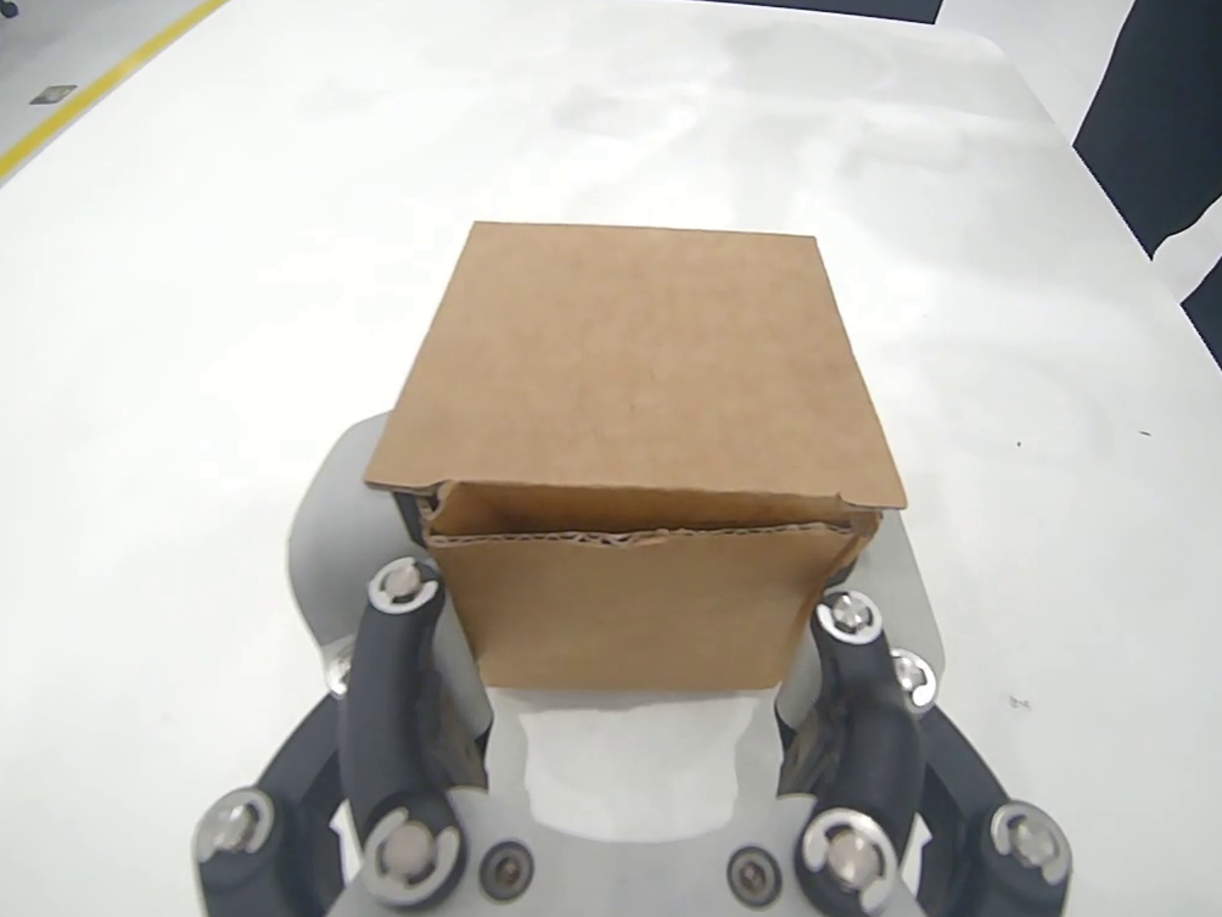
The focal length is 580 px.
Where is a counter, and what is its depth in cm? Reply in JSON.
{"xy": [110, 301], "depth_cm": 23.8}
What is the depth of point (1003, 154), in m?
0.32
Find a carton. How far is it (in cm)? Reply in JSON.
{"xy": [650, 352], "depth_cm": 11.5}
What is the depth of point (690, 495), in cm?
9.5
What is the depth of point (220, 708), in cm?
15.4
